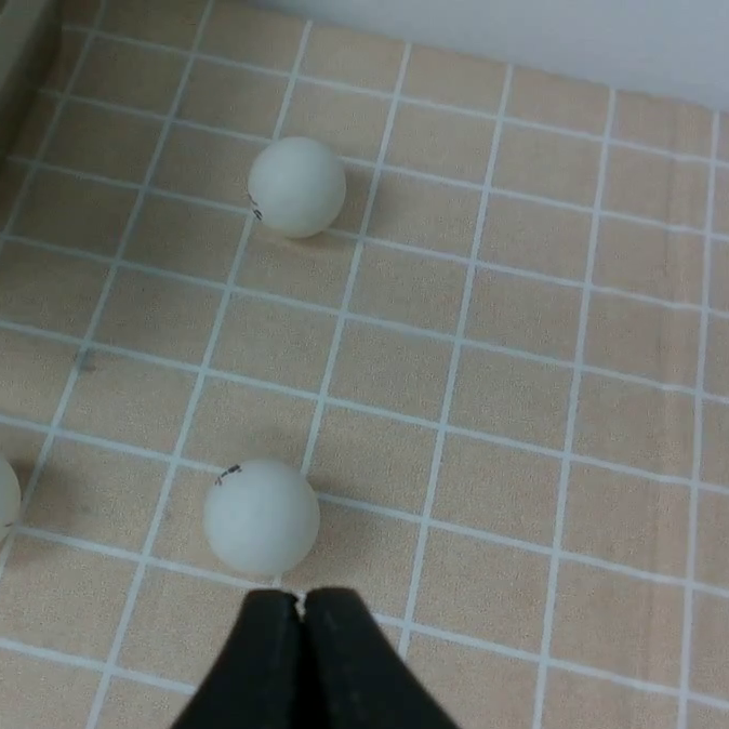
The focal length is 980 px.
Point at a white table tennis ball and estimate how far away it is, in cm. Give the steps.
Location: (297, 169)
Edges: (296, 137), (296, 237)
Apparent span = 237 − 137 = 100 px
Actual span ≈ 3.9 cm
Depth = focal length × actual span ÷ apparent span = 980 × 3.9 ÷ 100 = 38.2 cm
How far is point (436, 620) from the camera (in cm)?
34.4
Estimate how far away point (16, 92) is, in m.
0.403
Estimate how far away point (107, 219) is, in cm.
41.3
